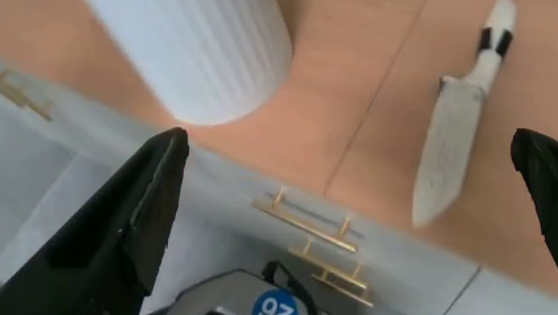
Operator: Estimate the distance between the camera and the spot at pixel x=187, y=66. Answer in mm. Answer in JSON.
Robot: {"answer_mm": 390}
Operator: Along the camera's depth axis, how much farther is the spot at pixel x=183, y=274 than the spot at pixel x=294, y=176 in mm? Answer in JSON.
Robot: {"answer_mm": 902}
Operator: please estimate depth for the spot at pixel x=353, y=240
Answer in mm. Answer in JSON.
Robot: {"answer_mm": 544}
